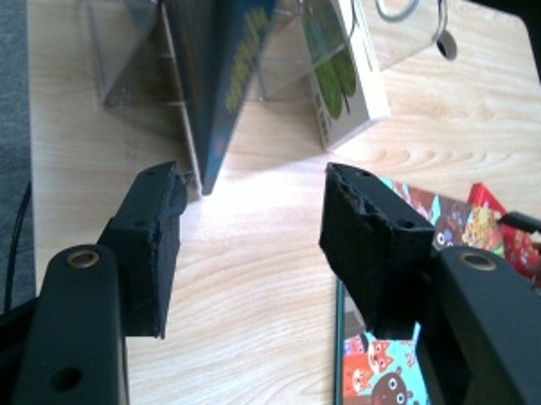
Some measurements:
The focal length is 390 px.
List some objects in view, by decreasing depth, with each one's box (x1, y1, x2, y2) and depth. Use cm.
- colorful animal book: [381, 178, 505, 257]; 46.2 cm
- colorful animal book: [336, 333, 428, 405]; 36.9 cm

